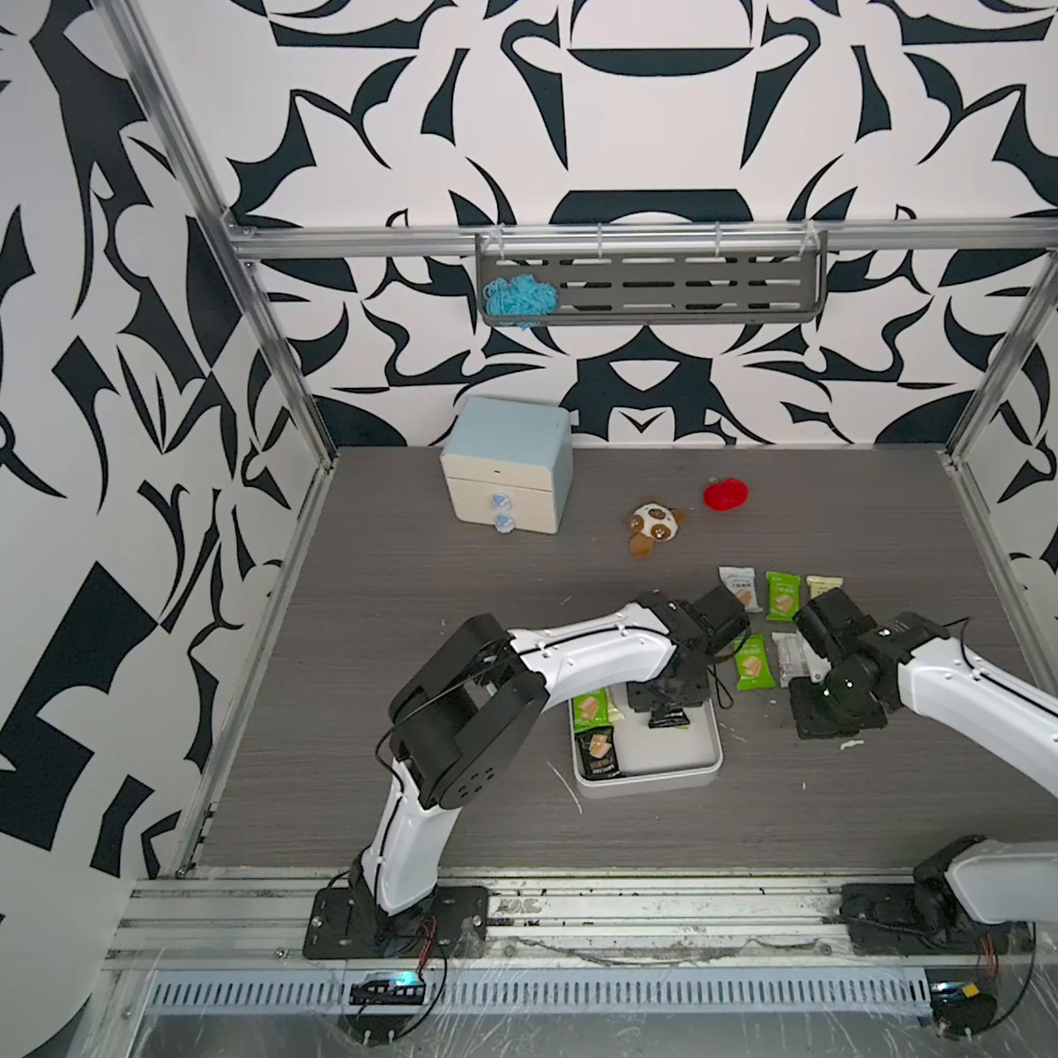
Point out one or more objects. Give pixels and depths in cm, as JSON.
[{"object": "red plush heart", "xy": [729, 495], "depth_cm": 113.7}, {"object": "brown white plush toy", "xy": [653, 521], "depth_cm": 108.2}, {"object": "blue crochet item", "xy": [524, 298], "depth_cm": 92.1}]
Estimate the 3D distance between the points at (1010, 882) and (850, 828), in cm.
26.7
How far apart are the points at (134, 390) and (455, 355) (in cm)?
46.0
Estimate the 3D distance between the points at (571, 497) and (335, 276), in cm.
49.7
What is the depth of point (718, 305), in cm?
104.6
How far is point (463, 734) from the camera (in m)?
0.508
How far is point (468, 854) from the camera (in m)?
0.809
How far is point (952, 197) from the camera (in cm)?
92.3
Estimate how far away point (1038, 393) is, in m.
1.054
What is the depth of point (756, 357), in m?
1.120
